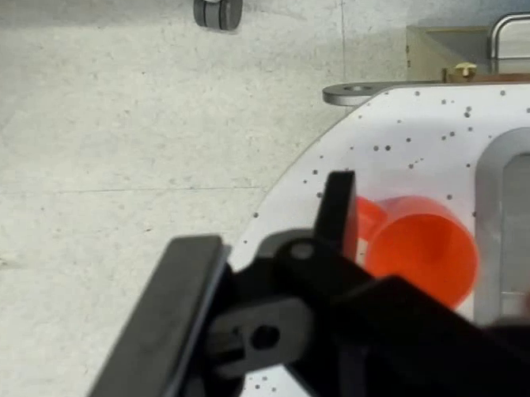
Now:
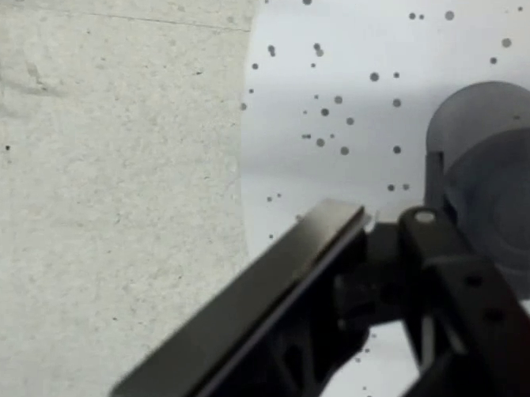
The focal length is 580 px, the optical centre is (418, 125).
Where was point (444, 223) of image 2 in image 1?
on the gripper
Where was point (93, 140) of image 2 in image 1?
[56, 302]
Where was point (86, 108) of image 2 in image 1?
[46, 275]
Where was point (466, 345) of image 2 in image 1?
on the gripper
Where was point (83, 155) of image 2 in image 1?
[47, 317]
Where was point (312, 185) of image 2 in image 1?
out of view
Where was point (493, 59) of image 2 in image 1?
hidden
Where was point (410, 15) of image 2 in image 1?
hidden
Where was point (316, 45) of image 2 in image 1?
hidden
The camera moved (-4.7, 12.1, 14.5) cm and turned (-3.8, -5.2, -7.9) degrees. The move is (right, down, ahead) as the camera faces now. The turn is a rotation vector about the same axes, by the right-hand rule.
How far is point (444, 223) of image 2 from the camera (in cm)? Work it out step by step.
Match in image 1: it moves with the camera, so can't triangulate
Depth by eye ≈ 12.3 cm
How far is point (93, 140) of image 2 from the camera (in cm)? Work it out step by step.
Match in image 1: (56, 302)
Lens distortion: small
Without the rotation = (56, 302) rotated by (3.8, 5.2, 7.9) degrees = (113, 209)
Shift in y = 209 - 140 = 69 px
Pixels from centre = 209 - 125 = 84 px
Depth = (focal length * move down - pixels from centre * move ahead) / shift = (580 * 12.1 - 84 * 14.5) / 69 = (7018 - 1218) / 69 = 5800 / 69 = 84.1 cm
